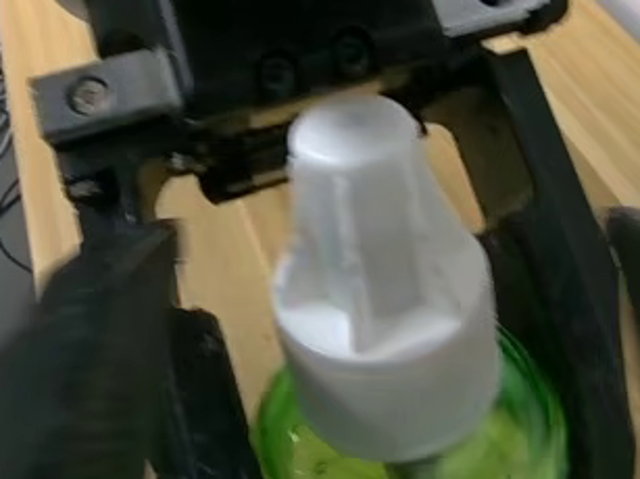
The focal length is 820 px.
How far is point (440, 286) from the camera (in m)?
0.098
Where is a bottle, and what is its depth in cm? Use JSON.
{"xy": [407, 430], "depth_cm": 10.1}
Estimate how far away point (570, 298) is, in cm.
12.2
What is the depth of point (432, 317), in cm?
9.7
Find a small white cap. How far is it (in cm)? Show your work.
Location: (380, 292)
Edges: (348, 98), (412, 459)
Apparent span = sqrt((412 - 348)**2 + (459 - 98)**2) = 367 px
True span ~ 4.6 cm
Depth = focal length * true span / apparent span = 820 * 4.6 / 367 = 10.3 cm
